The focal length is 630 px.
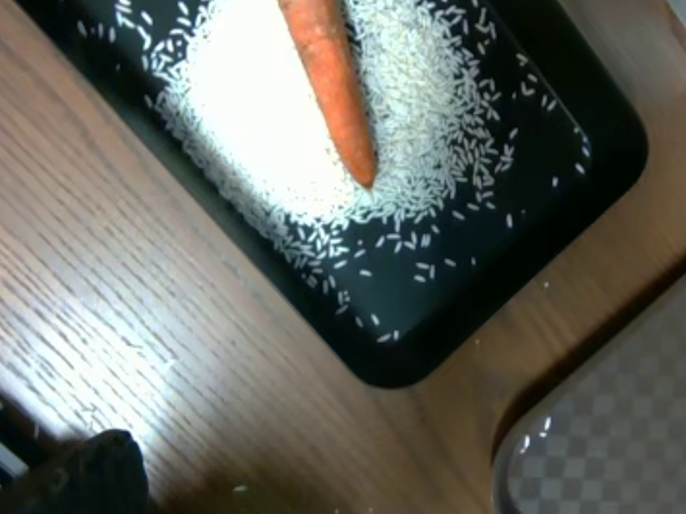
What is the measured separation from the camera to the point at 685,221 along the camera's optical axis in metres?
0.340

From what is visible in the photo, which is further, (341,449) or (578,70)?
(341,449)

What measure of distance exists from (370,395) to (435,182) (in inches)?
4.54

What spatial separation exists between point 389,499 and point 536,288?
0.137 metres

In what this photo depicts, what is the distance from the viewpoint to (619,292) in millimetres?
339

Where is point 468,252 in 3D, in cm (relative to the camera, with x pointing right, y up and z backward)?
(6.7, 0.3, -32.6)

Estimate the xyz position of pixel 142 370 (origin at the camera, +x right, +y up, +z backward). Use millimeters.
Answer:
(-94, -54, -318)

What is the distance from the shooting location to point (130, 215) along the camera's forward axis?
0.311 metres

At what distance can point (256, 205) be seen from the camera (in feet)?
1.026

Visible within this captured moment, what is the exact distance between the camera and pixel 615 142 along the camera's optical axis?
31.4 cm

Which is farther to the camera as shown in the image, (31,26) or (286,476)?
(286,476)

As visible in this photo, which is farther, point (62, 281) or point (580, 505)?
point (580, 505)

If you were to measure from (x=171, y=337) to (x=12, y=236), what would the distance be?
0.083 m

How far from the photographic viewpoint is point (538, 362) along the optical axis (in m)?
0.337

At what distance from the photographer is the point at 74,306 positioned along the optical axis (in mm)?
312

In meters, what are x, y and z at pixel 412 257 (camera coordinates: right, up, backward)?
(0.037, 0.000, -0.323)

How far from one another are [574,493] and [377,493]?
0.113m

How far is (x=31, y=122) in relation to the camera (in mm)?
303

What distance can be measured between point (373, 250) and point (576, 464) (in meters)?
0.169

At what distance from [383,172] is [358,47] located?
0.063 m

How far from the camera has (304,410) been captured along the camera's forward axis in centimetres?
32.7
